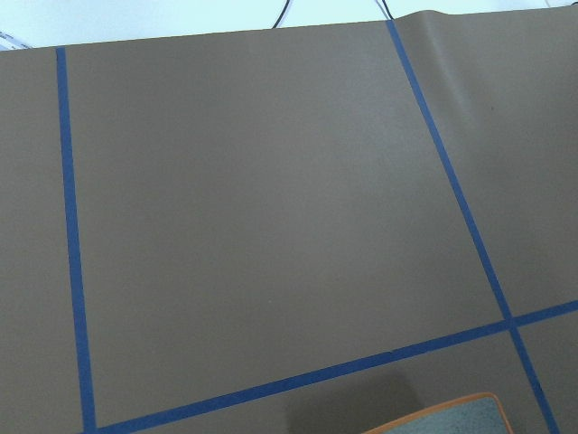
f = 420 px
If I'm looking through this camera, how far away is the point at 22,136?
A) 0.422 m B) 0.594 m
A)
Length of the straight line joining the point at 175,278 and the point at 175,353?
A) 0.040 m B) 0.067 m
B)
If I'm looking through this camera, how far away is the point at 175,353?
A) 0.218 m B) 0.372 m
B)
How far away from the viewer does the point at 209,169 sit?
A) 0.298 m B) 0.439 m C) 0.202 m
B)
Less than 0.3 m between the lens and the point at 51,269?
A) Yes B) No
B)
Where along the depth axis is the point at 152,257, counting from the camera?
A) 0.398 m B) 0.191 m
A)
